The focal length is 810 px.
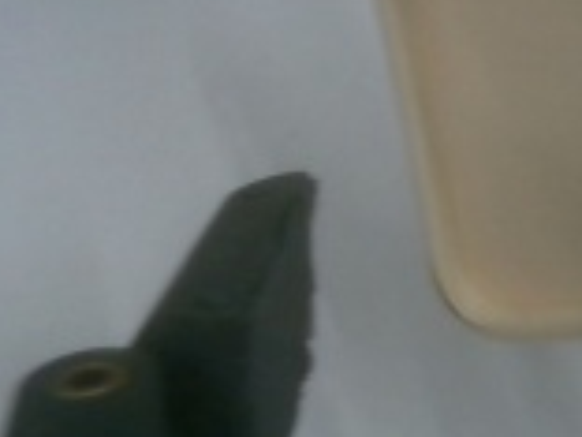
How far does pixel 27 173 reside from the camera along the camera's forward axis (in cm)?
21.3

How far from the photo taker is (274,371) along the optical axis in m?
0.082

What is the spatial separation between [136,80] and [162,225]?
0.146 feet

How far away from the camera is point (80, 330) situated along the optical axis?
0.642 feet

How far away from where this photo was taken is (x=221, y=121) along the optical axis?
222 millimetres

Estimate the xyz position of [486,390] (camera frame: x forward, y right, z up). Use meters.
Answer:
(0.192, 0.047, -0.041)

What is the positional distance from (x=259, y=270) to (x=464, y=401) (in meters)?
0.124

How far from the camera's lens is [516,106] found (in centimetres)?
14.3

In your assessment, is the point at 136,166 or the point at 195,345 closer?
the point at 195,345

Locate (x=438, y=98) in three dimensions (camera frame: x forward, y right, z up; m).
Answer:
(0.150, 0.028, 0.023)

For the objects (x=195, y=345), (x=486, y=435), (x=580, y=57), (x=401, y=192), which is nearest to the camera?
(x=195, y=345)

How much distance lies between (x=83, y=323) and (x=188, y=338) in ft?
0.426

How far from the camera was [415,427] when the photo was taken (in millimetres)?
187

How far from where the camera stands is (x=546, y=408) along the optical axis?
0.625 ft

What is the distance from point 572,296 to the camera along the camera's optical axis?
0.139 meters

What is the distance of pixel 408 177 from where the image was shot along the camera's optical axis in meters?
0.217

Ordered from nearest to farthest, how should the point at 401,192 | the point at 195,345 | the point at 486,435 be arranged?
1. the point at 195,345
2. the point at 486,435
3. the point at 401,192

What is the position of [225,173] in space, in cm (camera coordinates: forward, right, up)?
(21.5, -1.6, 1.2)

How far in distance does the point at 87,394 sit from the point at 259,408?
0.051ft

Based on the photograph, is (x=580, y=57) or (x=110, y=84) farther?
(x=110, y=84)

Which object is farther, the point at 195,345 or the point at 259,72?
the point at 259,72

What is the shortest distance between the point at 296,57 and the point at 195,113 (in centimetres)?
3.4

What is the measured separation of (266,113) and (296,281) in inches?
5.42
